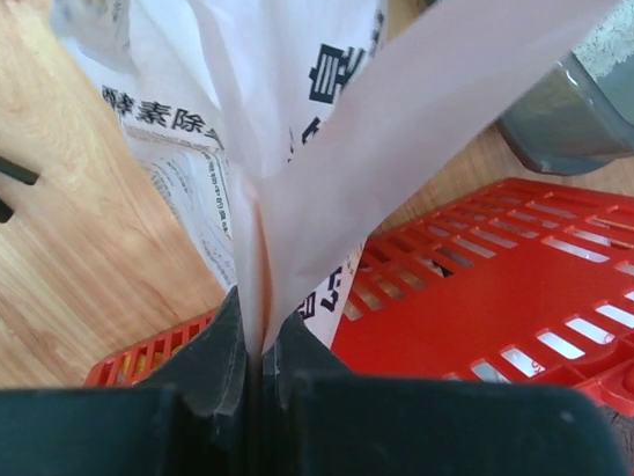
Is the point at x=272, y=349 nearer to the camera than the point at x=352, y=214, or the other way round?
point at x=272, y=349

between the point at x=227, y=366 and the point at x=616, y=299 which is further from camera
point at x=616, y=299

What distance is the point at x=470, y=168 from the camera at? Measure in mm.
424

